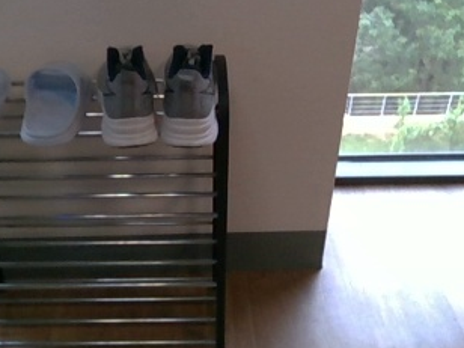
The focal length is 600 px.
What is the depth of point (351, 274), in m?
1.171
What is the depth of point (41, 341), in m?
1.039
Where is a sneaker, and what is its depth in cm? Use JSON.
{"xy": [125, 80], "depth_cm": 82.6}
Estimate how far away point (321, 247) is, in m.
1.162
